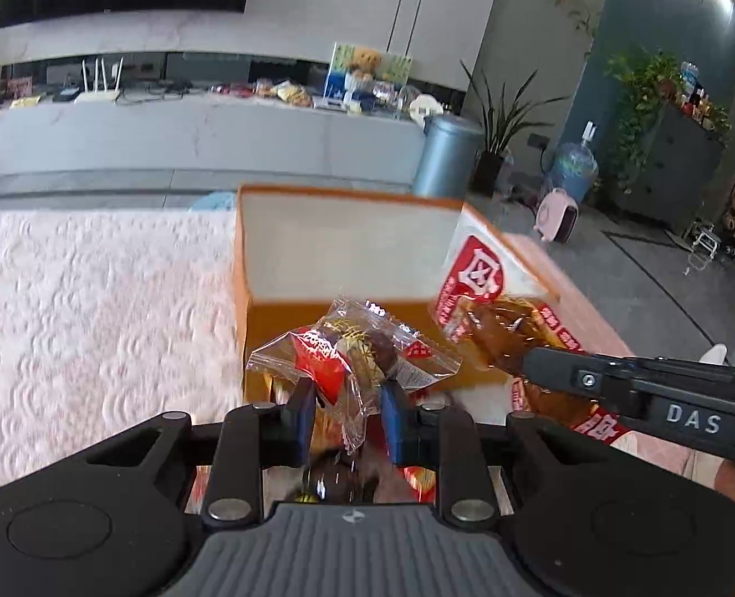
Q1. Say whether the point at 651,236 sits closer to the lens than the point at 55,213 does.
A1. No.

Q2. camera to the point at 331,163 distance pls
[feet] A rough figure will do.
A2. Roughly 6 feet.

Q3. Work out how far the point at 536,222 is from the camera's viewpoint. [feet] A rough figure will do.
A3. 6 feet.

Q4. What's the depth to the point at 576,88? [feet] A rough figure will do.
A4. About 7 feet from the camera.

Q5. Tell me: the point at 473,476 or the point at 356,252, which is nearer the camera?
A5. The point at 473,476 is in front.

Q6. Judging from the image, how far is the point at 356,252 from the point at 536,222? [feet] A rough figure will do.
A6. ~6 feet

